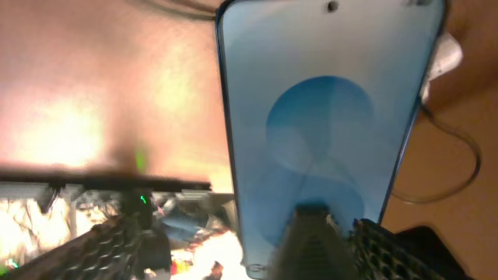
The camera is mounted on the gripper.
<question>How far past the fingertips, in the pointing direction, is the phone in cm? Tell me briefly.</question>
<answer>Looks like 2.6 cm.</answer>
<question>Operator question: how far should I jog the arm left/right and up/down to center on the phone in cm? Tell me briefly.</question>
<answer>Jog 3.5 cm to the right and 1.8 cm up.</answer>
